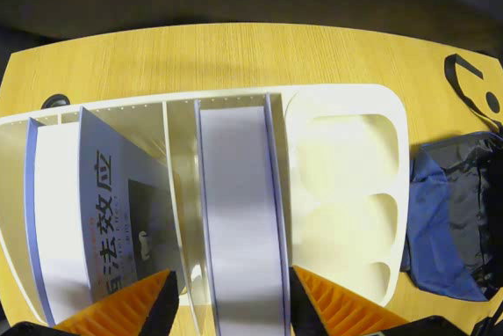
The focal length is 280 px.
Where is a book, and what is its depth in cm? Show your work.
Pixel: (241, 198)
Edges: (205, 244), (286, 238)
Size in pixels = sqrt((286 - 205)^2 + (244 - 238)^2) = 81 px
Physical size: about 3.7 cm
Depth = focal length * physical size / size in pixels = 280 * 3.7 / 81 = 12.8 cm
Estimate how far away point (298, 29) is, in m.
0.416
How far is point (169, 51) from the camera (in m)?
0.394
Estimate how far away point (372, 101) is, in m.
0.185
